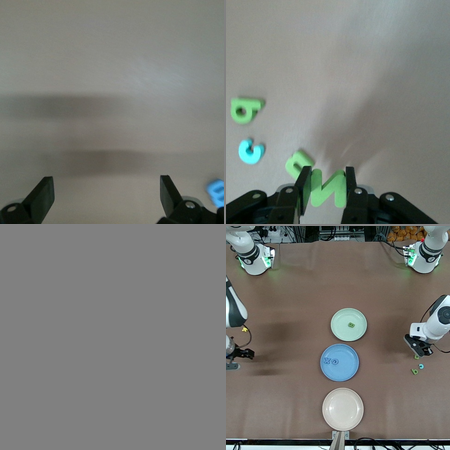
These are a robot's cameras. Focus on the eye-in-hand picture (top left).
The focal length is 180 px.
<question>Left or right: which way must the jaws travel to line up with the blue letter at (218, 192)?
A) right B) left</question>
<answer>A)</answer>
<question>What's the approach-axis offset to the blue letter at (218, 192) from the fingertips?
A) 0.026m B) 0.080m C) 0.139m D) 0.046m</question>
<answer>B)</answer>
